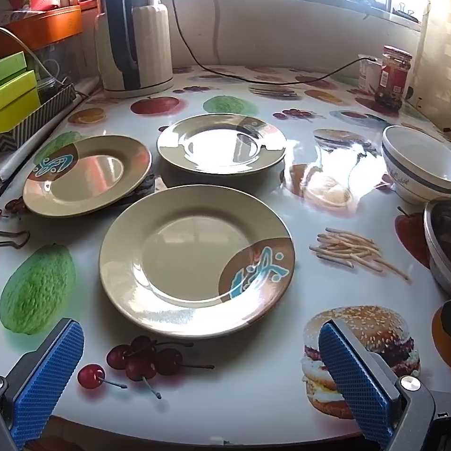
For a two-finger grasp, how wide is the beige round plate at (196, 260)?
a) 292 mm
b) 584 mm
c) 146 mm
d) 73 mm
c)
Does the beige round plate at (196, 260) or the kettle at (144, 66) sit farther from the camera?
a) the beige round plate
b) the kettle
b)
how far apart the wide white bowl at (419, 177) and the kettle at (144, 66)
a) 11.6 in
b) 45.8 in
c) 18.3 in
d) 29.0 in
c)
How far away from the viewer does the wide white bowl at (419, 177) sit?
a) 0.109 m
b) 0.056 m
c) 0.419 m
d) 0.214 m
d)
